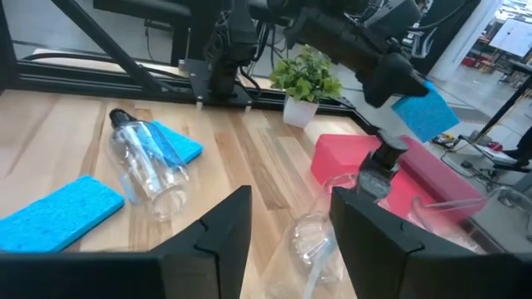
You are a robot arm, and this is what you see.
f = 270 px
How far forward of the tool tip is the bright-blue sponge at pixel [48, 224], along the tool axis?
A) 32.4 centimetres
B) 12.8 centimetres
C) 20.3 centimetres
B
Give me the side offset to the bright-blue sponge at pixel [48, 224], measured from the fingertips.
A) left 22.7 centimetres
B) right 22.7 centimetres
A
Along the hand's up/down axis, how far is the bright-blue sponge at pixel [48, 224] from the gripper's pointing line?
A) up 10.8 centimetres
B) down 10.8 centimetres
B
